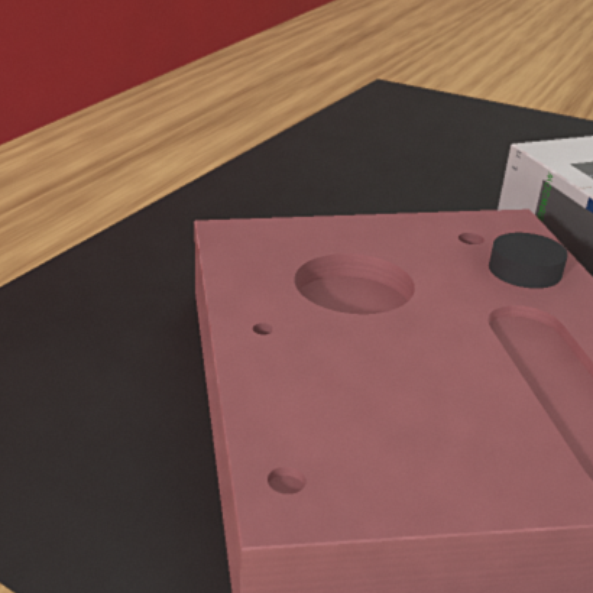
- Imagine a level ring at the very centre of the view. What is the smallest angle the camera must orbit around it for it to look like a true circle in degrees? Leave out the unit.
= 59
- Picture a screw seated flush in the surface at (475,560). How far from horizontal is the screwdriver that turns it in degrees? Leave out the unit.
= 0
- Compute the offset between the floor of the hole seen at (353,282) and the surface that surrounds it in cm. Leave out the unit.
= 1.0
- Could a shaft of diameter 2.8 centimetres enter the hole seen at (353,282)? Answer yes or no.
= Yes.
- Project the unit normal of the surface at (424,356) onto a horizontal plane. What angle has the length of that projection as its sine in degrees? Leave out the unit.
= 0
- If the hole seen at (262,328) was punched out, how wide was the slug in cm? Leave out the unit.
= 0.7
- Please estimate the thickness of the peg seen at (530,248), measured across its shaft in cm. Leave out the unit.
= 2.7
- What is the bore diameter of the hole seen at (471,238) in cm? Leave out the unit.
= 1.1
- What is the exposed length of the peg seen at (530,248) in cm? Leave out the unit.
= 0.9
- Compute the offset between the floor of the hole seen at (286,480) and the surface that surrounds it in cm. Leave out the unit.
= 0.3
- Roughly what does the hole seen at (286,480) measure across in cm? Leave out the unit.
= 1.0
